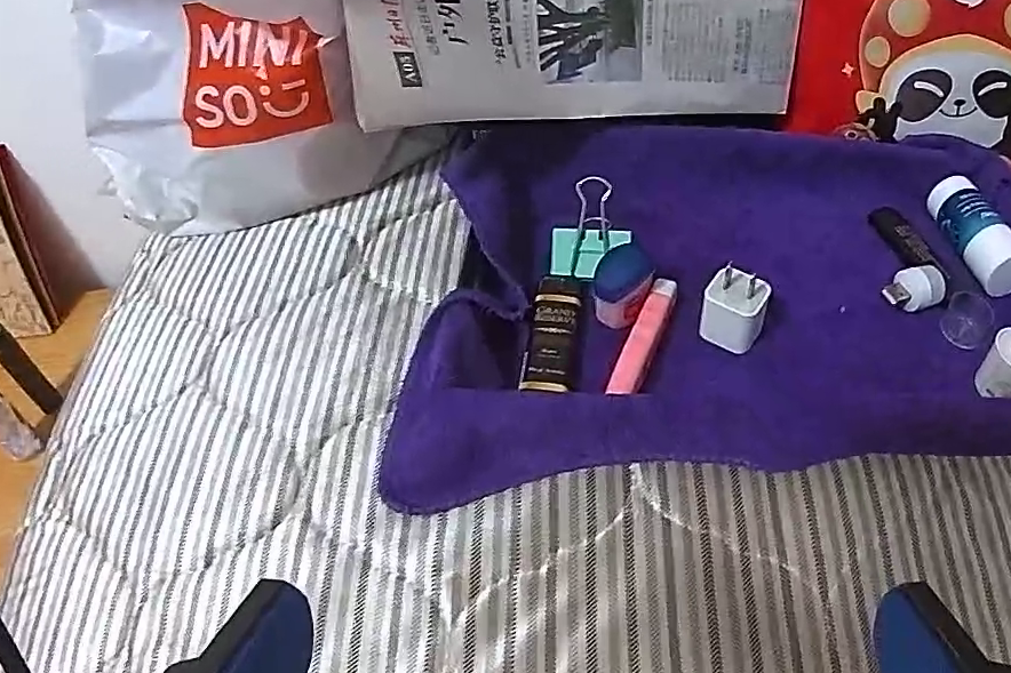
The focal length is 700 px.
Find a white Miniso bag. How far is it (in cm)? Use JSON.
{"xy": [205, 31], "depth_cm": 30.1}
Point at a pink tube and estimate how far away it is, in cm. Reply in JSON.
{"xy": [642, 341], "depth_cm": 32.5}
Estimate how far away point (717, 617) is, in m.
0.266
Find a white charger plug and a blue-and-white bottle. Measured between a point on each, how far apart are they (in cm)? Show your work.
White charger plug: pixel (734, 306), depth ≈ 32.2 cm
Blue-and-white bottle: pixel (979, 235), depth ≈ 36.0 cm
Difference in the image plane ≈ 16.8 cm
Depth difference = 36.0 − 32.2 = 3.8 cm
Distance = √(difference in the image plane² + depth difference²) = √(16.8² + 3.8²) = 17.2 cm
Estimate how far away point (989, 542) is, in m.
0.280
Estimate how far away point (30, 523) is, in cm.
28.2
